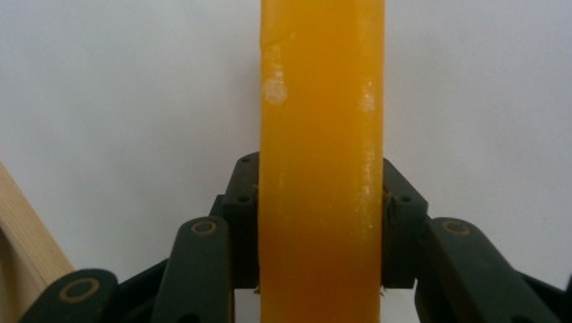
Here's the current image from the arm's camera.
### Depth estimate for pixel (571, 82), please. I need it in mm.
133 millimetres

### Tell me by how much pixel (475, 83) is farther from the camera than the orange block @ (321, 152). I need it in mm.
78 millimetres

